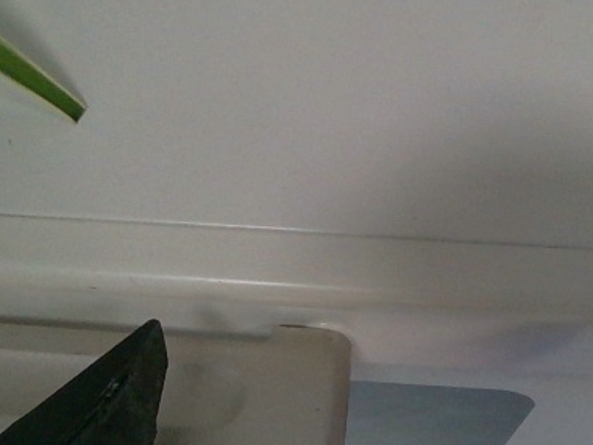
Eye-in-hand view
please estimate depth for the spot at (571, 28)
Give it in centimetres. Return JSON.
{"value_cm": 14.6}
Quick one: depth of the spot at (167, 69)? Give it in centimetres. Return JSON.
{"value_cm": 14.5}
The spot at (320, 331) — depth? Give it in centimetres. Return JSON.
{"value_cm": 12.2}
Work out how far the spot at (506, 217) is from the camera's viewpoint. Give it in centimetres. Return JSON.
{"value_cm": 11.7}
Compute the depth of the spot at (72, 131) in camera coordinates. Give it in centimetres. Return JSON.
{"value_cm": 13.6}
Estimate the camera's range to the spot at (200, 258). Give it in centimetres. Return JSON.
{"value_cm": 11.8}
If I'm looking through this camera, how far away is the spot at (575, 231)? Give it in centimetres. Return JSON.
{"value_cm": 11.4}
